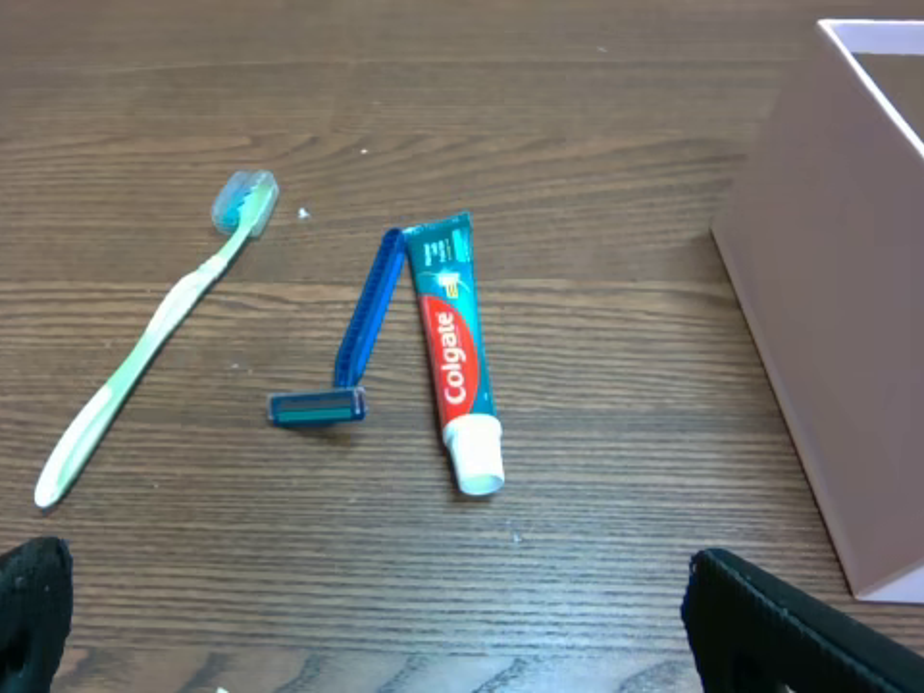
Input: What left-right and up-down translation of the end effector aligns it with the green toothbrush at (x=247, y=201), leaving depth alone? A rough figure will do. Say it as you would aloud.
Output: Left: seven centimetres / up: zero centimetres
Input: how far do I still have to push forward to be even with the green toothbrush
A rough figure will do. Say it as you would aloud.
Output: Twenty-four centimetres
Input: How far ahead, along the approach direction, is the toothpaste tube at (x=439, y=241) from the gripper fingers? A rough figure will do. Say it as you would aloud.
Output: Twenty-two centimetres
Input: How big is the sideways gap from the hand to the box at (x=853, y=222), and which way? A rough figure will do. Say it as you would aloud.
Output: Right: sixteen centimetres
